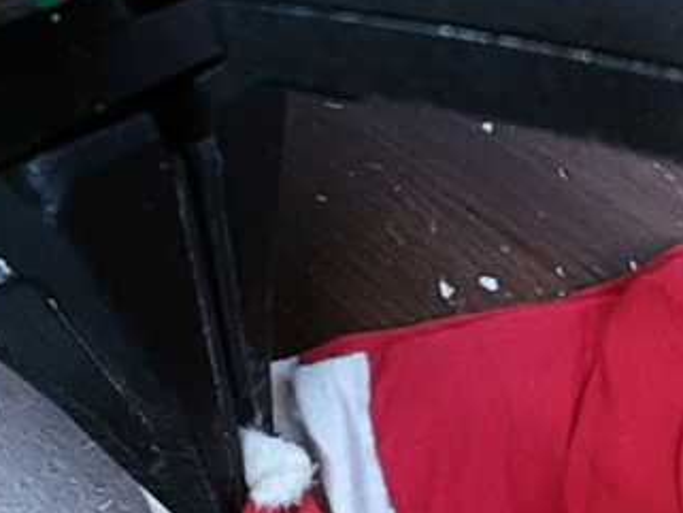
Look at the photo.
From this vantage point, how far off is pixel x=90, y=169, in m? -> Estimated at 0.077 metres.
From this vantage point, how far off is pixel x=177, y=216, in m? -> Estimated at 0.090 metres.
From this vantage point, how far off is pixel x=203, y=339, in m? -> Estimated at 0.101 metres.
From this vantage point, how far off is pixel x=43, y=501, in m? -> Estimated at 0.139 metres.
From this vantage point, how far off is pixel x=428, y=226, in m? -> Estimated at 0.165 metres.
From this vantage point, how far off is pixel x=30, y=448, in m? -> Estimated at 0.144 metres.
